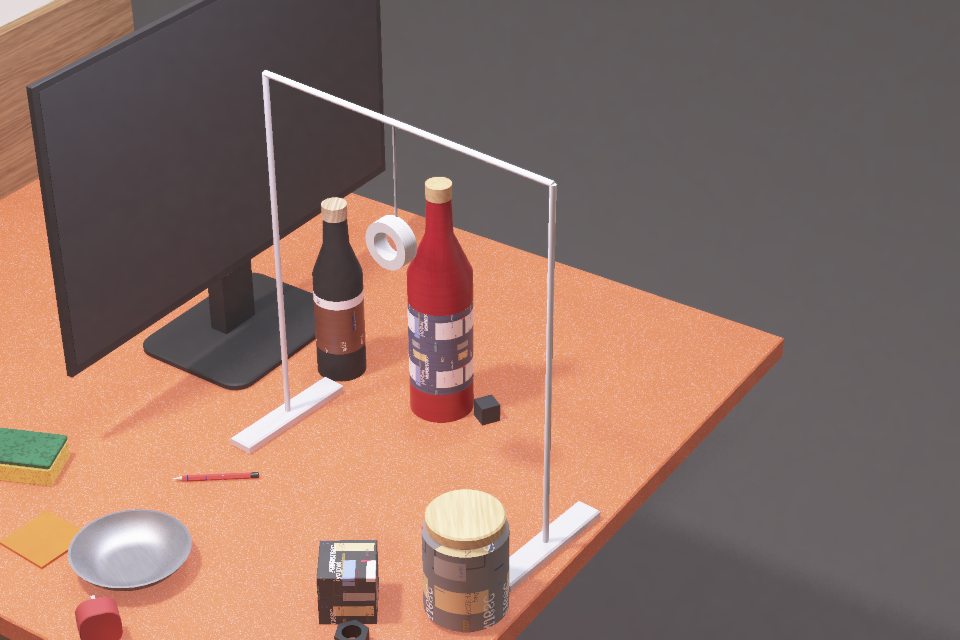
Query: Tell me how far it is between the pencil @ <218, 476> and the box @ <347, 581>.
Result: About 0.29m
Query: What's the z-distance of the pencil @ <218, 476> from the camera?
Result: About 2.22m
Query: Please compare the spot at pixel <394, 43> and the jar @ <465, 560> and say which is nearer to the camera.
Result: The jar @ <465, 560>
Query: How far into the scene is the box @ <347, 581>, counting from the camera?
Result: About 1.99m
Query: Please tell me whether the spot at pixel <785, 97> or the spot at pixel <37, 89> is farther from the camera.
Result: The spot at pixel <785, 97>
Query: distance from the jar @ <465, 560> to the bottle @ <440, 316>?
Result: About 0.37m
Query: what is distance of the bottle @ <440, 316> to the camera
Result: About 2.24m
